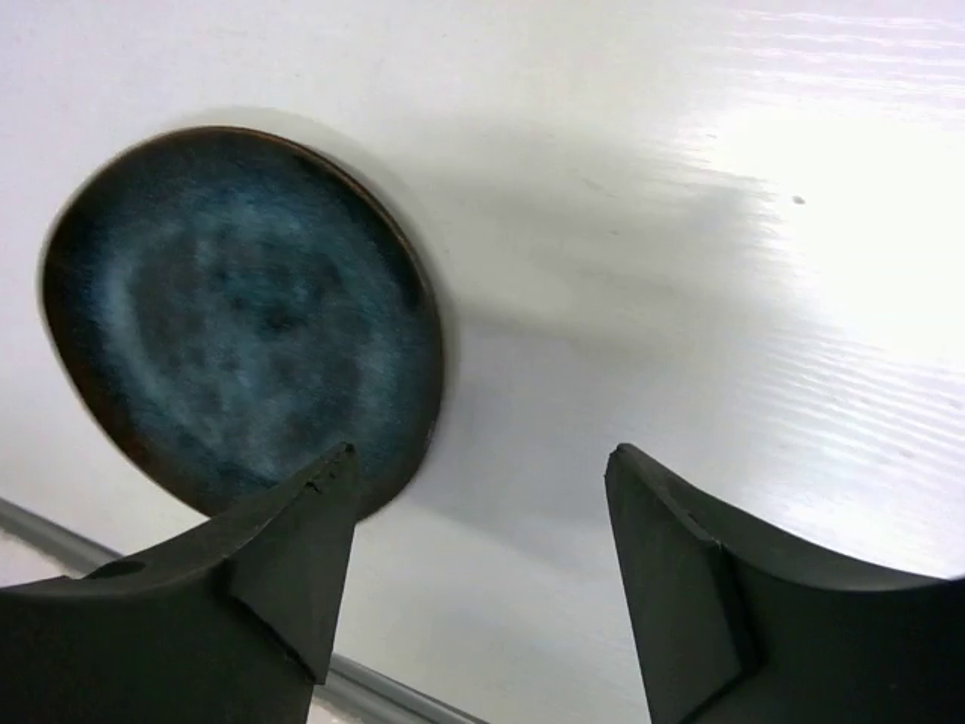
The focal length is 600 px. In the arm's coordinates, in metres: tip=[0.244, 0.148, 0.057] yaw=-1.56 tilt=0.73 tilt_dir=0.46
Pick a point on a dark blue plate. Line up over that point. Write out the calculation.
Dark blue plate: at (226, 317)
Going straight down, the gripper lands at: (558, 389)
Error right in the image ≈ -0.141 m
Error up in the image ≈ 0.024 m
Image right, in the arm's axes = (cos(yaw), sin(yaw)) = (cos(-1.56), sin(-1.56)) = (0.011, -1.000)
Image up, in the arm's axes = (-sin(yaw), cos(yaw)) = (1.000, 0.011)
Move = error right × image right + error up × image up = -0.141 × (0.011, -1.000) + 0.024 × (1.000, 0.011) = (0.022, 0.141) m
New position = tip + move = (0.244, 0.148) + (0.022, 0.141) = (0.266, 0.289) m
Length of the move = √(0.022² + 0.141²) = 0.143 m
Lined up to begin with (within 0.02 m)? 0.143 ≥ 0.02, so no
